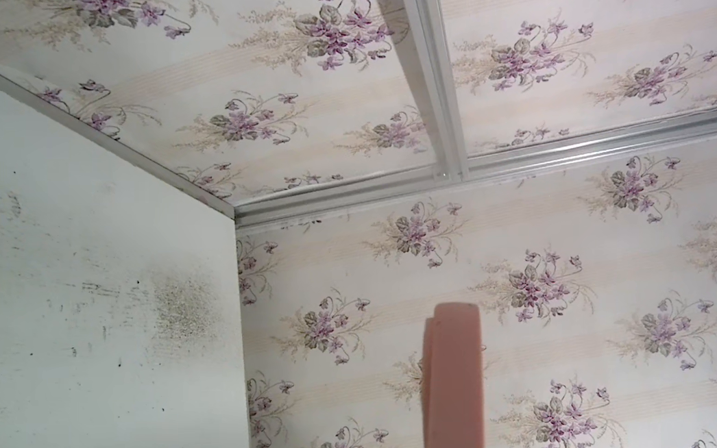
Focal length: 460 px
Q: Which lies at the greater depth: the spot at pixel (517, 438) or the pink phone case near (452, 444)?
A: The spot at pixel (517, 438)
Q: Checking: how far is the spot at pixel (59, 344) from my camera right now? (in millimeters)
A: Roughly 480 mm
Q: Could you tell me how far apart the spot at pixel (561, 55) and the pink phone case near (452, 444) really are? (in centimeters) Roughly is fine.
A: Roughly 61 cm
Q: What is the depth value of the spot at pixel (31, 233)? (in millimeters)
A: Roughly 484 mm
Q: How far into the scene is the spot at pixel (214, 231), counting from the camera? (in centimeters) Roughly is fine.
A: Roughly 77 cm
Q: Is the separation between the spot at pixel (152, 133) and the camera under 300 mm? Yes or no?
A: No
